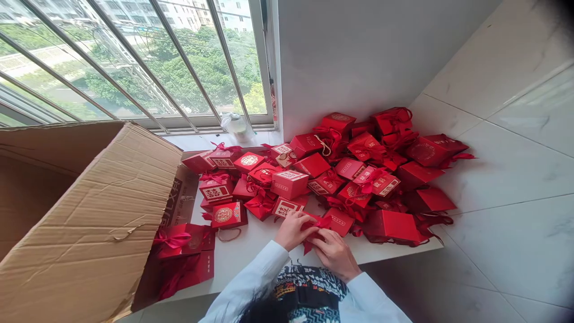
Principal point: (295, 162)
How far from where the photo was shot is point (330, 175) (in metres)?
0.52

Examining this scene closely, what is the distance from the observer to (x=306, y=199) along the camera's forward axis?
0.52m

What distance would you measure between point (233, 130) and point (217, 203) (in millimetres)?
391

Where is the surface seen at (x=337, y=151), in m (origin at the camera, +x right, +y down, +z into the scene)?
(0.163, -0.055, 0.555)

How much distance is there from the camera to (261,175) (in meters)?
0.51

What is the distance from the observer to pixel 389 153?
0.50m

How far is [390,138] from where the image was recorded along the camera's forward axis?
50.0cm

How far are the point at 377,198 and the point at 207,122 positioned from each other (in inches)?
35.23

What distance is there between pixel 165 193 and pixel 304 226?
1.338 ft

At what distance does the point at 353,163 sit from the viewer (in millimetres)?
531

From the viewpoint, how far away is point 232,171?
64.4 centimetres

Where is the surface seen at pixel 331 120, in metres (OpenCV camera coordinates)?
(0.120, -0.187, 0.486)

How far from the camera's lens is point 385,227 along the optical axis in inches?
16.02

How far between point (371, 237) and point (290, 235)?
361 millimetres

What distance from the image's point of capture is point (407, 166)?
1.563 ft

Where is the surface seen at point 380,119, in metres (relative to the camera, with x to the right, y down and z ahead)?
(0.285, -0.191, 0.481)

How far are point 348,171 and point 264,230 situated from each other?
0.45m

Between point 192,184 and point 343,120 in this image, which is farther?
point 192,184

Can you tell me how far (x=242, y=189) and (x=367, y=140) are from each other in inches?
20.32
